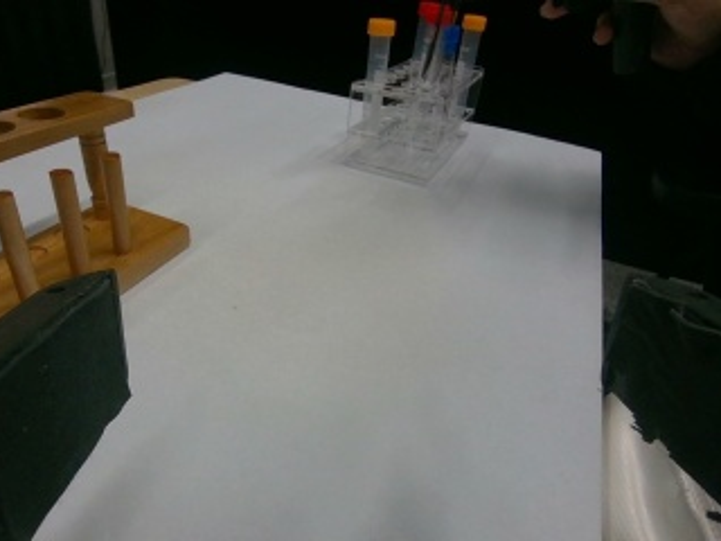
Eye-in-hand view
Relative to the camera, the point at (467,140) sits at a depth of 54.8 centimetres.
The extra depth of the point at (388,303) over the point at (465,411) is 6.0 centimetres.
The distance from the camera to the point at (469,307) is 28.8 centimetres.
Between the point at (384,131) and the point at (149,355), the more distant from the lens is the point at (384,131).
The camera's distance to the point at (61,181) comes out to 20.9 centimetres.
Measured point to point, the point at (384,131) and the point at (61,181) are 28.6 centimetres apart.
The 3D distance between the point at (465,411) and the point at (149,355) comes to 14.7 centimetres.
